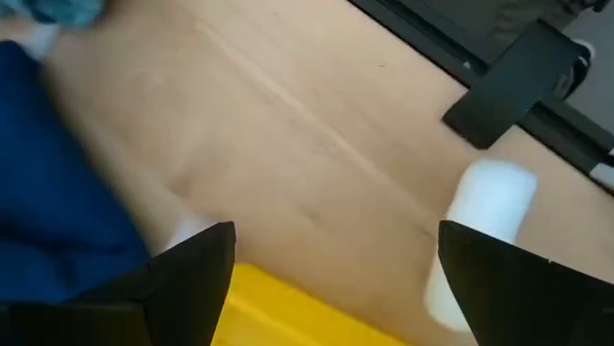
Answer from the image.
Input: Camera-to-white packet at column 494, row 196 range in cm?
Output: I'd say 14.8 cm.
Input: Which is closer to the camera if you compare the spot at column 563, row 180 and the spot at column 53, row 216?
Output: The spot at column 563, row 180.
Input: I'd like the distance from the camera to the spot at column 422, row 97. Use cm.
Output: 16.4 cm from the camera.
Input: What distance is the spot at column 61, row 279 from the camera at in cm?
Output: It's roughly 17.3 cm from the lens.
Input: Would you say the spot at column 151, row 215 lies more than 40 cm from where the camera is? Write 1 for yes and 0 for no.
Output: 0
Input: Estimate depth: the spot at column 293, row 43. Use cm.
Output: That's 17.9 cm.
